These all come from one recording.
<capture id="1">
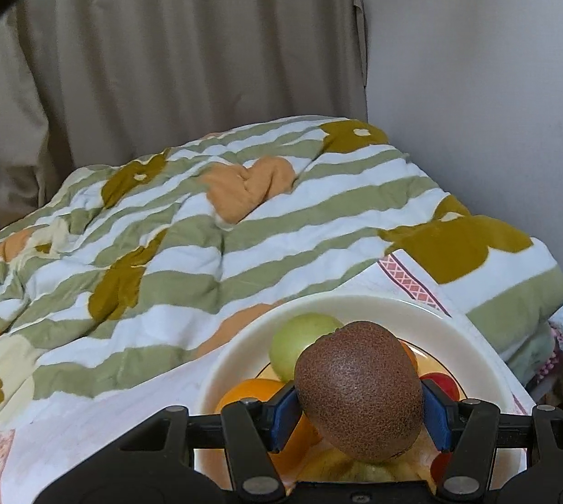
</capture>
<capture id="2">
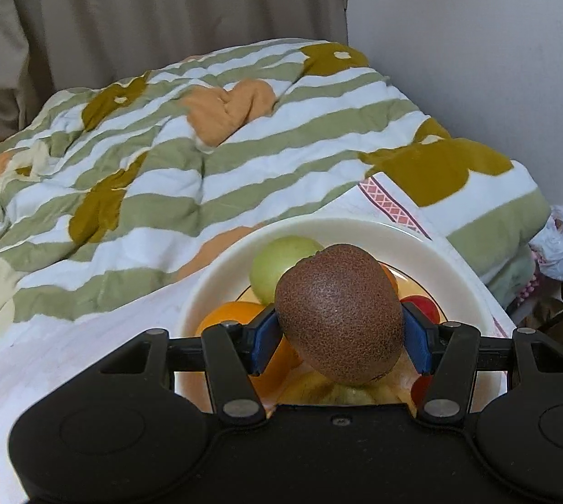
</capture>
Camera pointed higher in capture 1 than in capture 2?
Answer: Yes.
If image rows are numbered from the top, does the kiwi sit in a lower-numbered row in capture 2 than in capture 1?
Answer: Yes.
